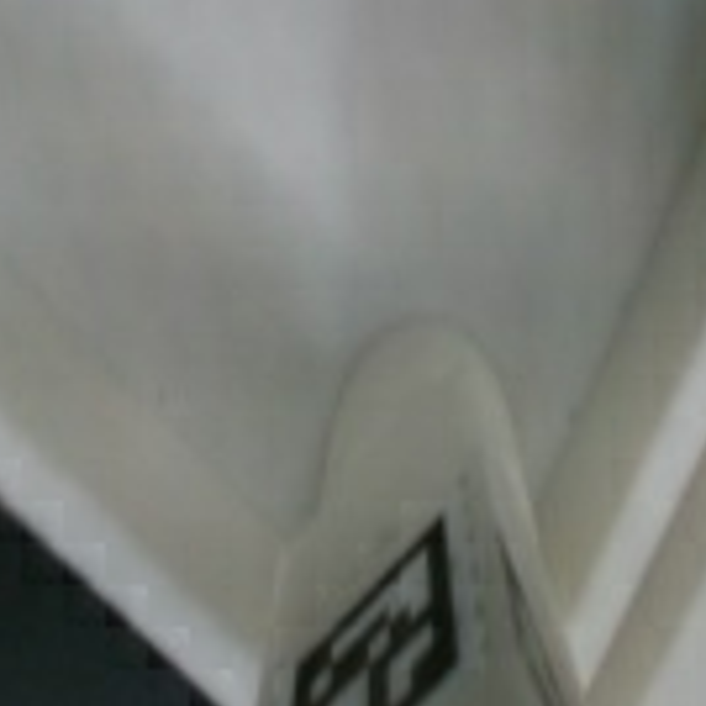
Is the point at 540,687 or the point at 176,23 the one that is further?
the point at 176,23

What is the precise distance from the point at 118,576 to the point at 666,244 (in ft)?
0.29

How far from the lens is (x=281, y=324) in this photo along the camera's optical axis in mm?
141

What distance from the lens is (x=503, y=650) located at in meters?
0.07

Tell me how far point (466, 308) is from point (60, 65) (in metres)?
0.07

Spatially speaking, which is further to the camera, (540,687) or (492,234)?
(492,234)

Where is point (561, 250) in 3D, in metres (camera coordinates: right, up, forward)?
(0.035, 0.010, 0.137)

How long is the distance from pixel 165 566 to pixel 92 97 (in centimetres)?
4.2

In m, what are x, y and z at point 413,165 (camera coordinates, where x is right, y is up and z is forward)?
(0.010, 0.017, 0.135)

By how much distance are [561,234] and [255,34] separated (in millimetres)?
52

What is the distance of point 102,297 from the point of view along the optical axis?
14.0 cm

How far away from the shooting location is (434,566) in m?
0.09

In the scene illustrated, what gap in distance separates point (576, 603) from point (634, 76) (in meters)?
0.05

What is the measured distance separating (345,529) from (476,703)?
1.72 inches

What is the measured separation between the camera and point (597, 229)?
0.14 meters

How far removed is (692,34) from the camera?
0.13m

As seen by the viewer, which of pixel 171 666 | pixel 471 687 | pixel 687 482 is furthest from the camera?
pixel 171 666

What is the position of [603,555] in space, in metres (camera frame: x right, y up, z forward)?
(0.037, -0.017, 0.121)

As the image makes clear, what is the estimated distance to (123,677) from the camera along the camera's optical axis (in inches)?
6.20

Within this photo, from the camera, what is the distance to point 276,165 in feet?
0.45

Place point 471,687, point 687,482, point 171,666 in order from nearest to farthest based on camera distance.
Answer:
point 471,687, point 687,482, point 171,666

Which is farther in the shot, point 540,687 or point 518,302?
point 518,302

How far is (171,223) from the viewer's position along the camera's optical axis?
138 mm
